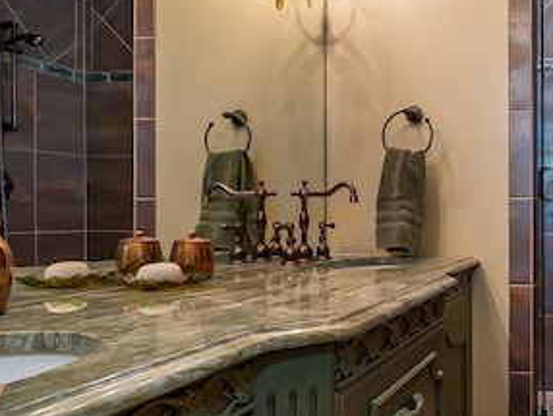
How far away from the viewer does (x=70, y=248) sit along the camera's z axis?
55.2 inches

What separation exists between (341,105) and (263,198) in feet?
2.14

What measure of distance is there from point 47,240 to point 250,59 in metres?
1.07

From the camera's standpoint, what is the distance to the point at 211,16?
6.41 ft

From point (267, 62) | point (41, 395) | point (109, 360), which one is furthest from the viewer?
point (267, 62)

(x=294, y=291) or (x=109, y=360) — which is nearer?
(x=109, y=360)

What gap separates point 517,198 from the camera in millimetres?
2544

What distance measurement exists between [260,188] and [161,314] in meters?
1.09

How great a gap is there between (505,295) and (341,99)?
0.93 metres

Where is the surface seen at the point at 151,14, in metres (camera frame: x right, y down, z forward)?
(-0.24, -0.38, 1.54)

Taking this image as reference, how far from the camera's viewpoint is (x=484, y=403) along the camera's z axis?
8.51 feet

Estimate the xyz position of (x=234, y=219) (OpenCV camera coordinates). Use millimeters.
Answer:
(-106, 32, 2122)

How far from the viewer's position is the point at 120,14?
1434 millimetres

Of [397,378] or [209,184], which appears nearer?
[397,378]

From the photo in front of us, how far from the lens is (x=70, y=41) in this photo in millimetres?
1319

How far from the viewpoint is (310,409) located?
111 centimetres

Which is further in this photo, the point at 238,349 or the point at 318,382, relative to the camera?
the point at 318,382

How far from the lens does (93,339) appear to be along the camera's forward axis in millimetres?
1023

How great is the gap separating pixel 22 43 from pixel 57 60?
58 millimetres

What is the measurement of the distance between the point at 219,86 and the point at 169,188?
460mm

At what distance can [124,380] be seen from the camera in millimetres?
756

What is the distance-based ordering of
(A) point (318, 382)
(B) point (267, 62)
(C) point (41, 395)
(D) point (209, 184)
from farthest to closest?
(B) point (267, 62), (D) point (209, 184), (A) point (318, 382), (C) point (41, 395)

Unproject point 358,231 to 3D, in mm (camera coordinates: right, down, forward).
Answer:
(307, 86, 2779)
